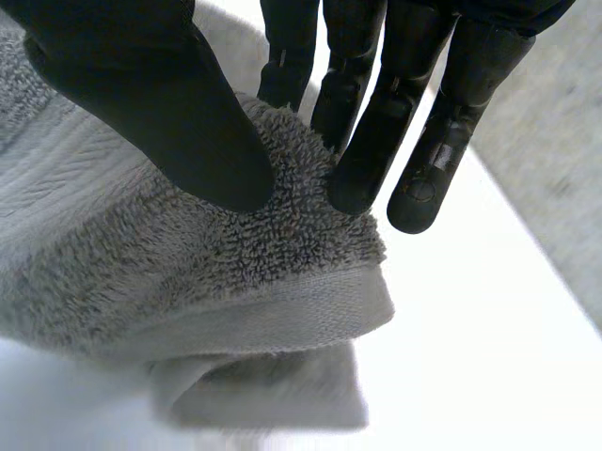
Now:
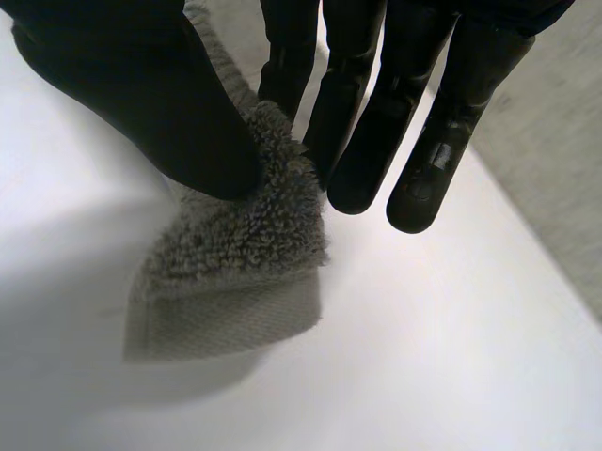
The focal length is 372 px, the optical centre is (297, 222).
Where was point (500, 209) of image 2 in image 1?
[557, 299]
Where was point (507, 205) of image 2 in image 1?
[564, 293]
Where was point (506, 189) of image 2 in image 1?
[563, 274]
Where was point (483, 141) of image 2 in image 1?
[540, 223]
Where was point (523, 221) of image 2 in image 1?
[581, 310]
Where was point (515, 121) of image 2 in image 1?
[576, 208]
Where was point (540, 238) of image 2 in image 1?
[600, 329]
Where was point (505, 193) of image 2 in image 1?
[562, 277]
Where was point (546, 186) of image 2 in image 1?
out of view
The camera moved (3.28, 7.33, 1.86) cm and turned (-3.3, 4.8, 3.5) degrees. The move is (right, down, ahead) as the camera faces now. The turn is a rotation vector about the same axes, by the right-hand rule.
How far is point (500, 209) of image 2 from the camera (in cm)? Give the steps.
In image 1: (557, 299)
Lens distortion: small
Without the rotation = (557, 299) rotated by (3.3, -4.8, -3.5) degrees = (514, 259)
Parallax in y = 259 - 209 = 50 px
Pixels from centre = 259 - 222 = 37 px
Depth = (focal length * move down - pixels from centre * move ahead) / parallax = (372 * 7.33 - 37 * 1.86) / 50 = (2726.76 - 68.82) / 50 = 2657.94 / 50 = 53.2 cm
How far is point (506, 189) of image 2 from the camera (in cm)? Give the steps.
In image 1: (563, 274)
Lens distortion: small
Without the rotation = (563, 274) rotated by (3.3, -4.8, -3.5) degrees = (519, 236)
Parallax in y = 236 - 189 = 47 px
Pixels from centre = 236 - 222 = 14 px
Depth = (focal length * move down - pixels from centre * move ahead) / parallax = (372 * 7.33 - 14 * 1.86) / 47 = (2726.76 - 26.04) / 47 = 2700.72 / 47 = 57.5 cm
